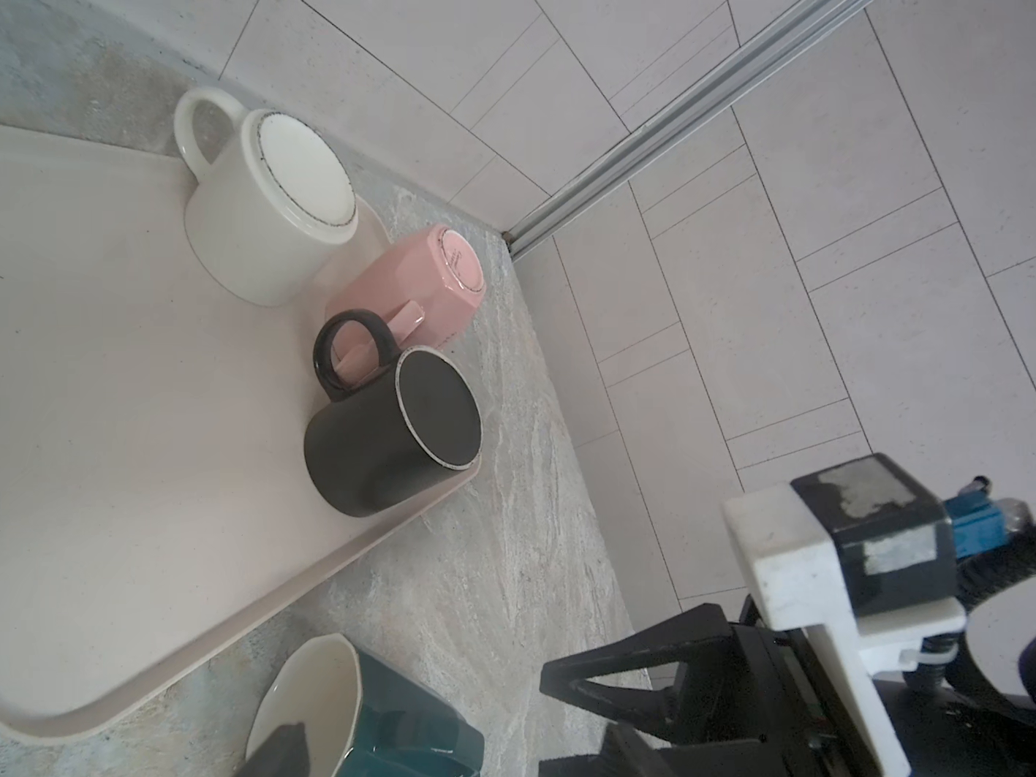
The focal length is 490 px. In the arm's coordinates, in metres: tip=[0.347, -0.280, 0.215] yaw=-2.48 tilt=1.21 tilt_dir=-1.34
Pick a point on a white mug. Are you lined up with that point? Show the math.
White mug: at (270, 211)
Spot straight below the gripper: (114, 763)
Error right in the picture ≈ -0.026 m (measured in the arm's xy plane; from this camera angle, the point appears right of the landing spot)
Error up in the picture ≈ 0.256 m
Picture right, in the arm's axes = (cos(yaw), sin(yaw)) = (cos(-2.48), sin(-2.48)) = (-0.789, -0.614)
Picture up, in the arm's axes = (-sin(yaw), cos(yaw)) = (0.614, -0.789)
Move = error right × picture right + error up × picture up = -0.026 × (-0.789, -0.614) + 0.256 × (0.614, -0.789) = (0.178, -0.186) m
Target = tip + move = (0.347, -0.280) + (0.178, -0.186) = (0.525, -0.466) m
Length of the move = √(0.178² + (-0.186)²) = 0.257 m
Lined up (within 0.02 m)? 0.257 ≥ 0.02, so no
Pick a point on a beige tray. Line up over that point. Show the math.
Beige tray: at (65, 406)
Spot straight below the gripper: (114, 763)
Error right in the picture ≈ -0.068 m
Error up in the picture ≈ 0.140 m
Picture right, in the arm's axes = (cos(yaw), sin(yaw)) = (cos(-2.48), sin(-2.48)) = (-0.789, -0.614)
Picture up, in the arm's axes = (-sin(yaw), cos(yaw)) = (0.614, -0.789)
Move = error right × picture right + error up × picture up = -0.068 × (-0.789, -0.614) + 0.140 × (0.614, -0.789) = (0.140, -0.069) m
Target = tip + move = (0.347, -0.280) + (0.140, -0.069) = (0.487, -0.349) m
Length of the move = √(0.140² + (-0.069)²) = 0.156 m
Lined up before moving (within 0.02 m)? 0.156 ≥ 0.02, so no
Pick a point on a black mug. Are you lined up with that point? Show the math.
Black mug: at (397, 433)
Spot straight below the gripper: (114, 763)
Error right in the picture ≈ 0.069 m
Error up in the picture ≈ 0.154 m
Picture right, in the arm's axes = (cos(yaw), sin(yaw)) = (cos(-2.48), sin(-2.48)) = (-0.789, -0.614)
Picture up, in the arm's axes = (-sin(yaw), cos(yaw)) = (0.614, -0.789)
Move = error right × picture right + error up × picture up = 0.069 × (-0.789, -0.614) + 0.154 × (0.614, -0.789) = (0.040, -0.164) m
Target = tip + move = (0.347, -0.280) + (0.040, -0.164) = (0.387, -0.444) m
Length of the move = √(0.040² + (-0.164)²) = 0.169 m
Lined up (within 0.02 m)? 0.169 ≥ 0.02, so no
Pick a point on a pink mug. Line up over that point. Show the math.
Pink mug: at (421, 284)
Spot straight below the gripper: (114, 763)
Error right in the picture ≈ 0.071 m
Error up in the picture ≈ 0.264 m
Picture right, in the arm's axes = (cos(yaw), sin(yaw)) = (cos(-2.48), sin(-2.48)) = (-0.789, -0.614)
Picture up, in the arm's axes = (-sin(yaw), cos(yaw)) = (0.614, -0.789)
Move = error right × picture right + error up × picture up = 0.071 × (-0.789, -0.614) + 0.264 × (0.614, -0.789) = (0.106, -0.252) m
Target = tip + move = (0.347, -0.280) + (0.106, -0.252) = (0.453, -0.532) m
Length of the move = √(0.106² + (-0.252)²) = 0.273 m
Lined up before moving (within 0.02 m)? 0.273 ≥ 0.02, so no
